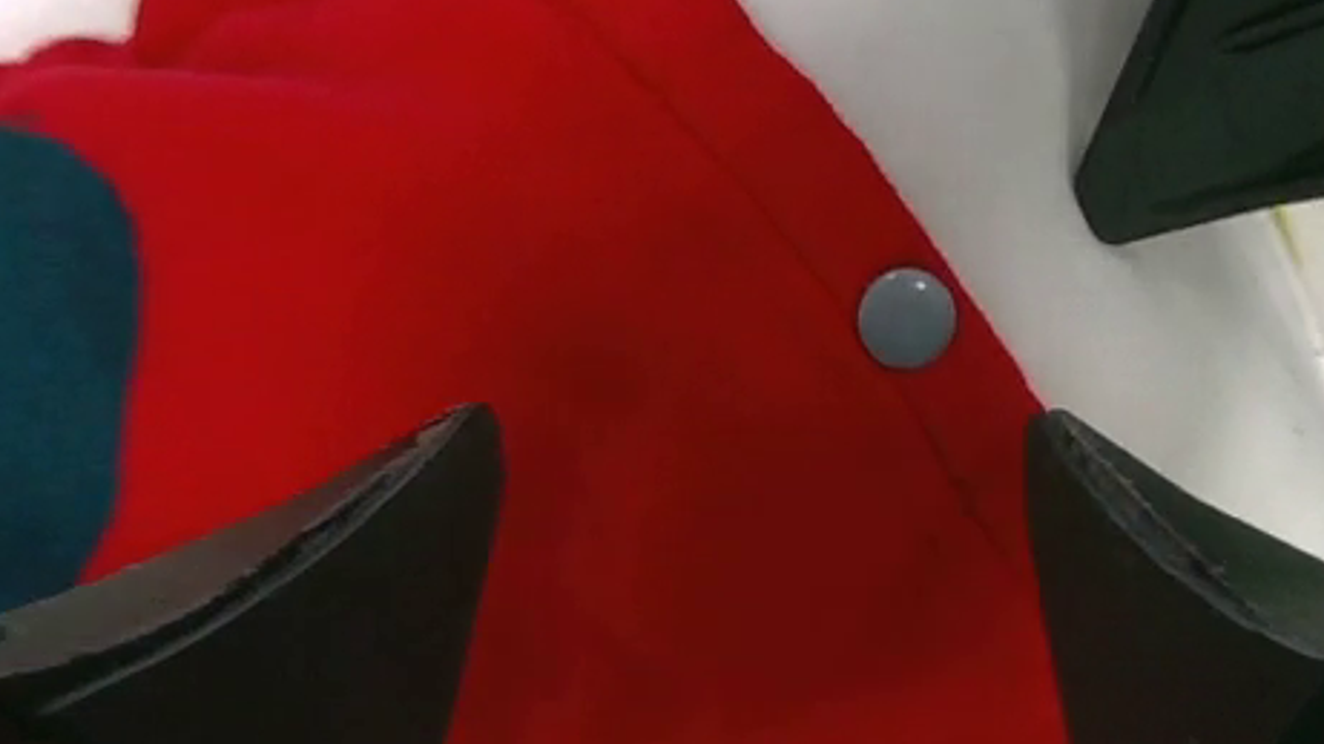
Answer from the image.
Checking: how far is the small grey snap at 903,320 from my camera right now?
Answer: approximately 0.173 meters
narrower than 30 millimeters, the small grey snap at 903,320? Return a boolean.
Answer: true
